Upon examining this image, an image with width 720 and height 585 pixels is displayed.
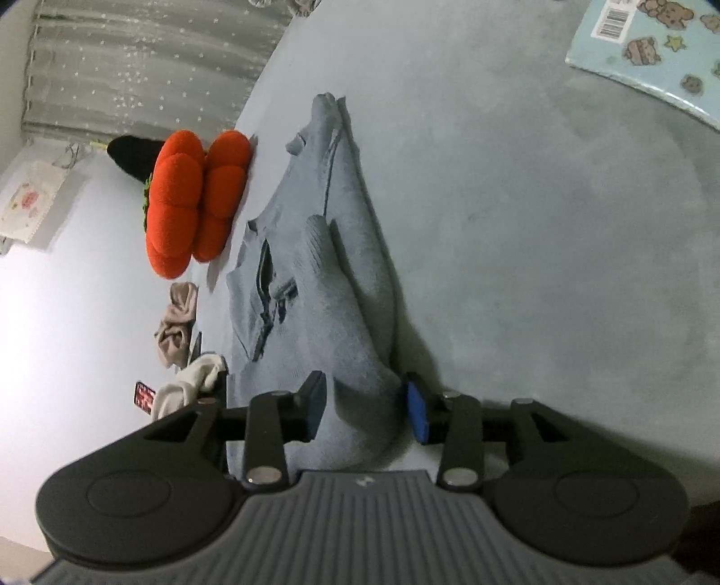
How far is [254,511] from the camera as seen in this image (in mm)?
45

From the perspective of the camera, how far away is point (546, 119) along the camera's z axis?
0.394 ft

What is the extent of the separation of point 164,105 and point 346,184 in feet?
7.875

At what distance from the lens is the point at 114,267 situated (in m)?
1.677

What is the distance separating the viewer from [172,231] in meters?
0.585

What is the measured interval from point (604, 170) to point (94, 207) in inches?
102.49

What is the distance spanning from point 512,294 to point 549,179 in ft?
0.170

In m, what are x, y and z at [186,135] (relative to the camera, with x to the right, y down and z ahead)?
(-0.378, -0.345, 0.584)

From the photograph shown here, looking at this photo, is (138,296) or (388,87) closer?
(388,87)

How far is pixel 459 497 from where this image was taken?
5.0cm

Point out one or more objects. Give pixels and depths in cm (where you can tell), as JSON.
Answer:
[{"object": "phone", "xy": [144, 396], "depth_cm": 60.1}, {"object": "orange pumpkin cushion", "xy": [194, 198], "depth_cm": 59.5}, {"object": "blue printed package", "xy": [657, 54]}]

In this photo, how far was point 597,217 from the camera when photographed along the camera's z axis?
9.9 centimetres

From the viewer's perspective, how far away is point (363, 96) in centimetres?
27.3

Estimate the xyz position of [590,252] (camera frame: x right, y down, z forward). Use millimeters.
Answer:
(83, -16, 101)

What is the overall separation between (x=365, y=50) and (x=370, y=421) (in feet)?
1.193

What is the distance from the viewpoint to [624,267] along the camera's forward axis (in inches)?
3.49

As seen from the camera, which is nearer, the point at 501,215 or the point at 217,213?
the point at 501,215

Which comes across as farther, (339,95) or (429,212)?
(339,95)
